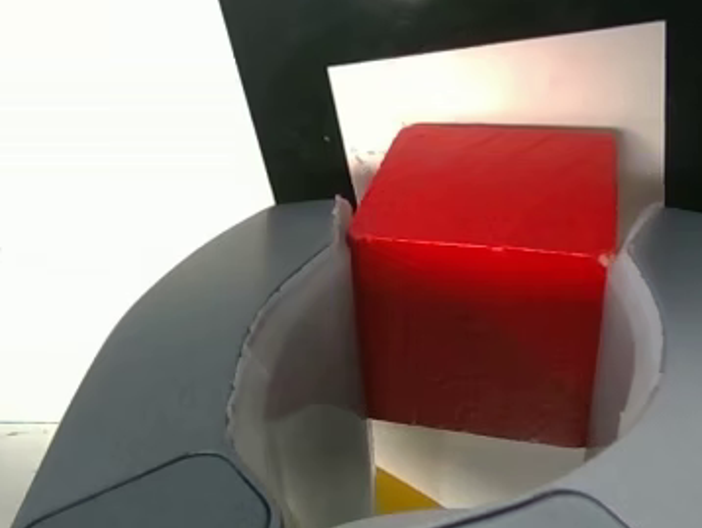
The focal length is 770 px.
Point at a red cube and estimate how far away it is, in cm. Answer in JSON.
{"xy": [489, 269], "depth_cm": 11.6}
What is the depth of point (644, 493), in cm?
6.5
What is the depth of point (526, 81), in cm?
14.1
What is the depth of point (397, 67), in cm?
14.5
